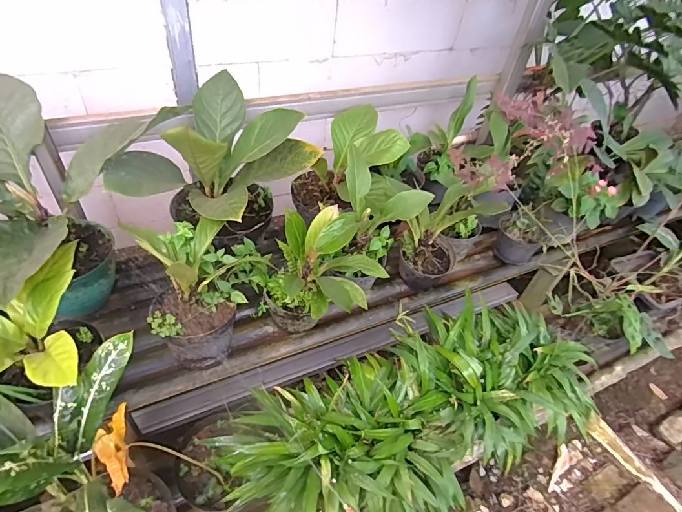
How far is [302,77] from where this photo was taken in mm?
1579

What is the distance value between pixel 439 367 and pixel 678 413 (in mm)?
1827

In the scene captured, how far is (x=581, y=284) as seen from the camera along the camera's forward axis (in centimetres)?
134.0

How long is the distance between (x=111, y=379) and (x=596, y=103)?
5.589ft

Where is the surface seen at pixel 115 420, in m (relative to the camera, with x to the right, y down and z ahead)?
(-0.496, 0.362, 0.855)

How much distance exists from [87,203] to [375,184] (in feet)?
3.84

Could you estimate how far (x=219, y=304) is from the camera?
2.979ft

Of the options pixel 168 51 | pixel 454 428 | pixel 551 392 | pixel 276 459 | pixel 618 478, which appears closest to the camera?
pixel 276 459

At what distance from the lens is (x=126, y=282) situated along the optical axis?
1.10 meters

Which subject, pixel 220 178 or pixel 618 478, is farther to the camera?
pixel 618 478

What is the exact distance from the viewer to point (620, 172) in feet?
4.87

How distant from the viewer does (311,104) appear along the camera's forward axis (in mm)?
1239

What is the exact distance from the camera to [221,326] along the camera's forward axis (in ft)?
2.83

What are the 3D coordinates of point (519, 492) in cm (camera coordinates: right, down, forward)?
(70.8, 94.1, 160.0)

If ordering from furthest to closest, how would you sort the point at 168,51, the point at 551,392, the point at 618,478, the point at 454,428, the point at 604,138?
the point at 618,478
the point at 604,138
the point at 168,51
the point at 551,392
the point at 454,428

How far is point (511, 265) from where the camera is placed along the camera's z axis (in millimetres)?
1341

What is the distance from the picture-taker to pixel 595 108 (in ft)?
4.86

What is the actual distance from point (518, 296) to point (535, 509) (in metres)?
0.83

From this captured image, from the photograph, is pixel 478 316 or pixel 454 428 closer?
pixel 454 428

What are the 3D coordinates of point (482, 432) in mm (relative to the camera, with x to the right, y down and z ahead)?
(353, 444, 1011)

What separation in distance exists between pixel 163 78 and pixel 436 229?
105.8 centimetres

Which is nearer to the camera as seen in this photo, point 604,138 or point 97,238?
point 97,238

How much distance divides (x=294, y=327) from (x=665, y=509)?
1.73 metres
